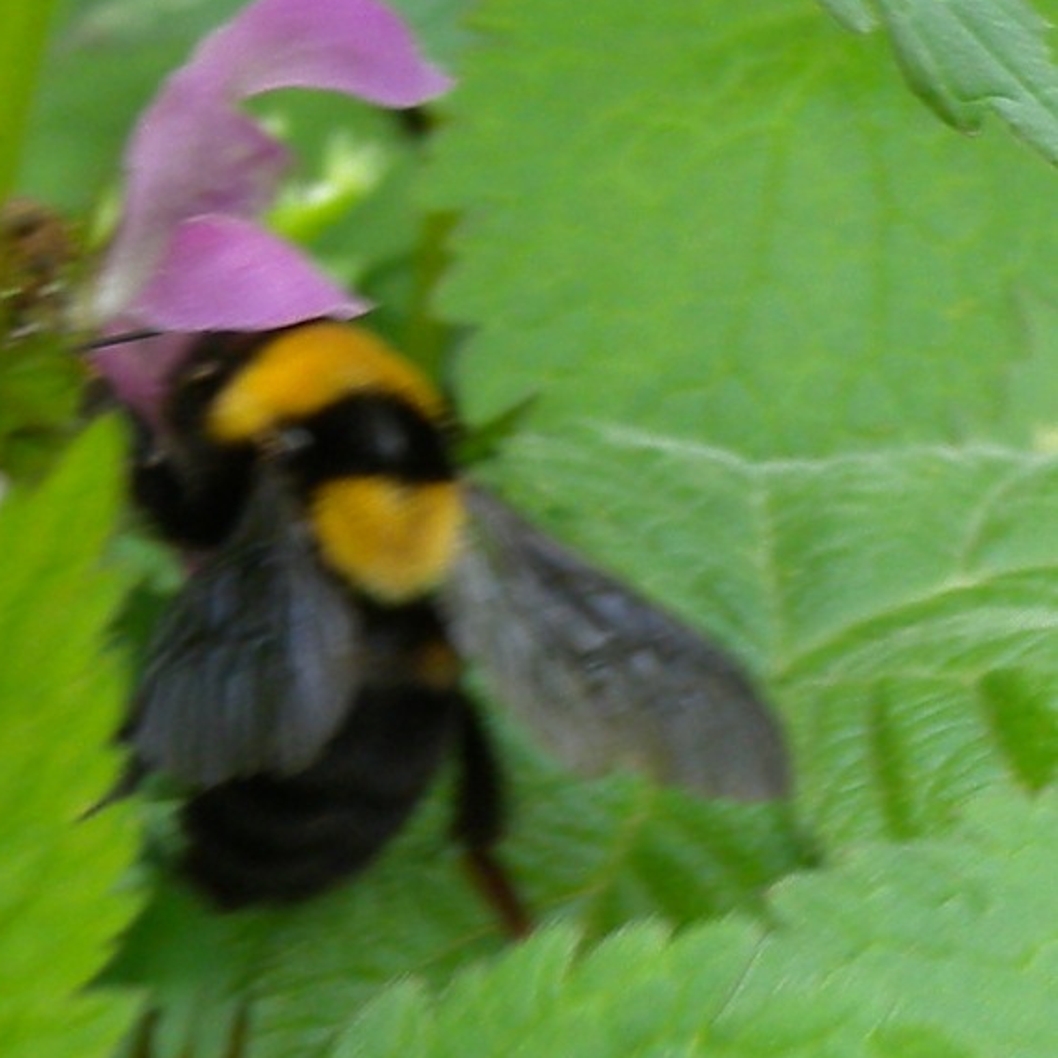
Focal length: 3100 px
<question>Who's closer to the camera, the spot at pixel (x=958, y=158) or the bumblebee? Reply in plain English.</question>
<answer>The nearer to the camera, of the spot at pixel (x=958, y=158) and the bumblebee, is the bumblebee.</answer>
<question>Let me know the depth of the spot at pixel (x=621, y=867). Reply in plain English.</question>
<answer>As far as I can tell, the spot at pixel (x=621, y=867) is 143 millimetres from the camera.</answer>
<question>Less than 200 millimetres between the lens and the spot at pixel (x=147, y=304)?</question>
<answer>Yes.</answer>
